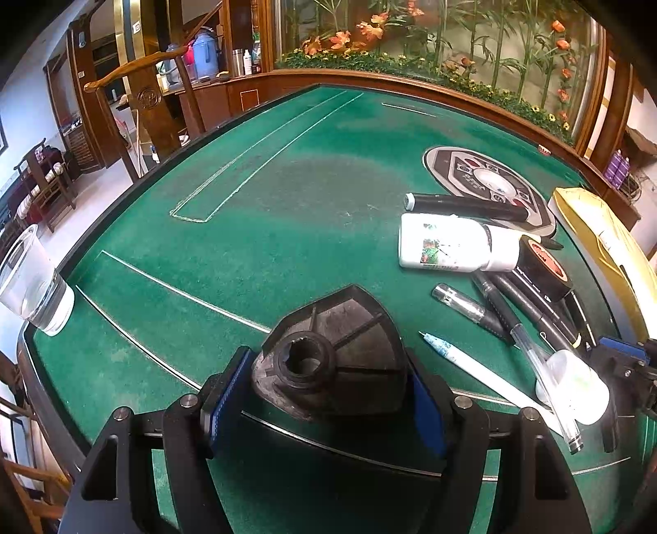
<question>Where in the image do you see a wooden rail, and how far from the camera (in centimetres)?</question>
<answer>column 411, row 80, 87 centimeters</answer>
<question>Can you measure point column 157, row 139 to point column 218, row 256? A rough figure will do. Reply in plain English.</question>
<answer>Somewhere around 95 centimeters.</answer>
